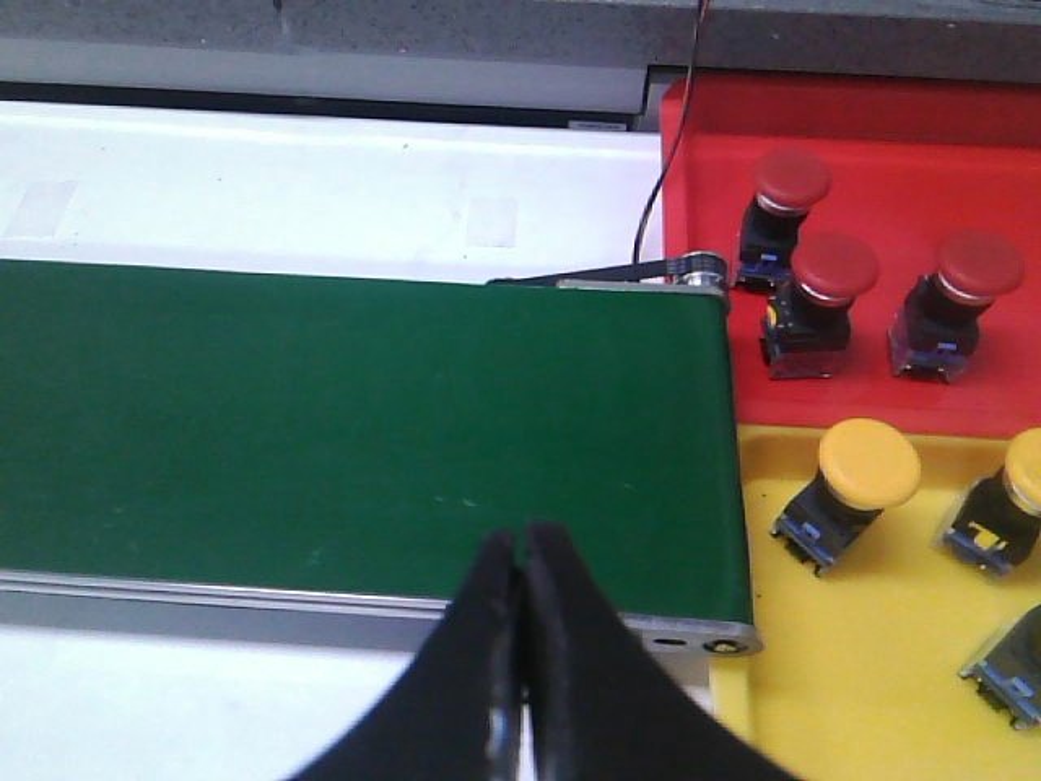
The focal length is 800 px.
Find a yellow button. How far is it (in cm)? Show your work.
Pixel: (869, 462)
Endpoints: (820, 463), (919, 463)
Size in the image = 919 - 820 = 99 px
Real size ≈ 3.7 cm
Depth = focal length × real size / size in the image = 800 × 3.7 / 99 = 29.9 cm
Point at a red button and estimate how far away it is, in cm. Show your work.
Pixel: (792, 178)
Endpoints: (755, 178), (830, 178)
Size in the image = 830 - 755 = 75 px
Real size ≈ 3.5 cm
Depth = focal length × real size / size in the image = 800 × 3.5 / 75 = 37.3 cm
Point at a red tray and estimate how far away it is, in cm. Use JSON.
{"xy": [931, 158], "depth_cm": 50.7}
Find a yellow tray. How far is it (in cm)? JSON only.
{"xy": [854, 692], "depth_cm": 33.4}
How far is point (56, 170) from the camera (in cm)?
51.7
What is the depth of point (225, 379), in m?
0.343
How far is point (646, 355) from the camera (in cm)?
34.7
